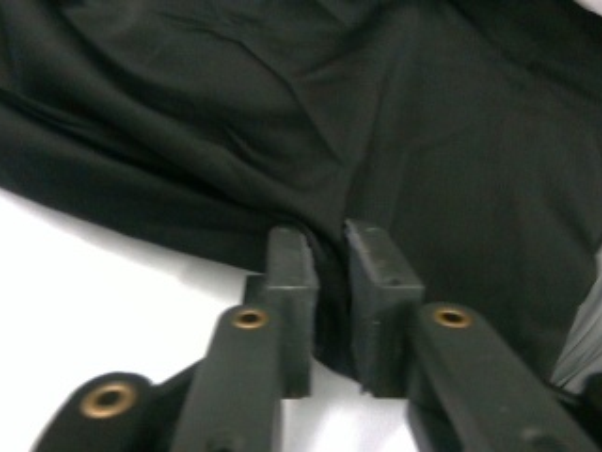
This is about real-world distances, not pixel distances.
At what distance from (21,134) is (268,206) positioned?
0.080 meters

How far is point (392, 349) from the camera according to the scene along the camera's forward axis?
0.078m

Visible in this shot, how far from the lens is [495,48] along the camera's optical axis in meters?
0.178

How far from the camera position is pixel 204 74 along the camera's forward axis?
14.2cm

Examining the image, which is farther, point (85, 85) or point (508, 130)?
point (508, 130)

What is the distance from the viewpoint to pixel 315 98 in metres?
0.151

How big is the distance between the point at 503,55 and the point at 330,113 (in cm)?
8.9

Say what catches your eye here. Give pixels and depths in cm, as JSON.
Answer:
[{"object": "black cloth", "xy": [364, 121], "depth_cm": 15.3}]

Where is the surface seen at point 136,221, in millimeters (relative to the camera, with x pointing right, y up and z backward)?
(-52, 2, -127)

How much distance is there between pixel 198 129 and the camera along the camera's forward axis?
5.37 inches

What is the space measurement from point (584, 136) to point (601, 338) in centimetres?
10.6

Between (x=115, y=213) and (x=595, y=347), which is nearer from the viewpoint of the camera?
(x=115, y=213)

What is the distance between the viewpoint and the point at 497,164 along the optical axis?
16.4 centimetres

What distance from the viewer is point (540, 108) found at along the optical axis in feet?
0.578

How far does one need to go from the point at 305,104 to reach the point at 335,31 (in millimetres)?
42

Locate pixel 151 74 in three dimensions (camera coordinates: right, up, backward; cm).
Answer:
(-5.1, 5.2, -13.7)

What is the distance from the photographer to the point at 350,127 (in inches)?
5.89

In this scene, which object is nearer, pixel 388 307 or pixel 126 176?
pixel 388 307
